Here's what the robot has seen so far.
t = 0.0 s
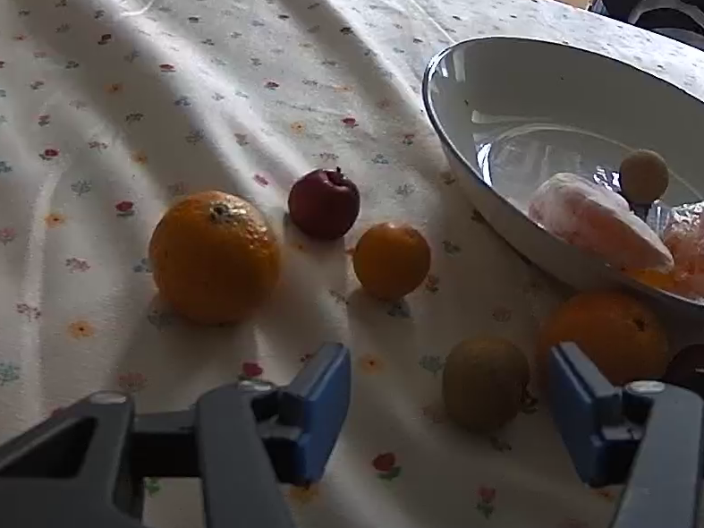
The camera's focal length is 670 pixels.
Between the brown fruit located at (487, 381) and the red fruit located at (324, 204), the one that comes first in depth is the brown fruit.
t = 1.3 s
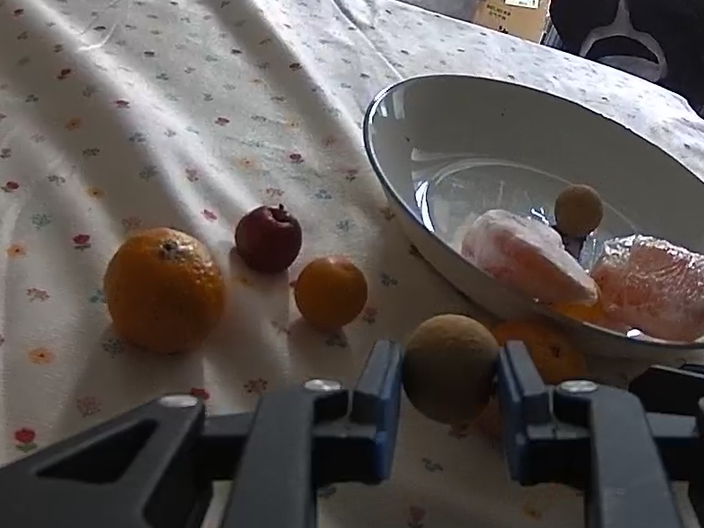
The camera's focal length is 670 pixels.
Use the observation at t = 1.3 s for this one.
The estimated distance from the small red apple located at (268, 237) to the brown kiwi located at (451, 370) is 12 cm.
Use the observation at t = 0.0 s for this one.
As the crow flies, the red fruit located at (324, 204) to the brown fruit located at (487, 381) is 9 cm.
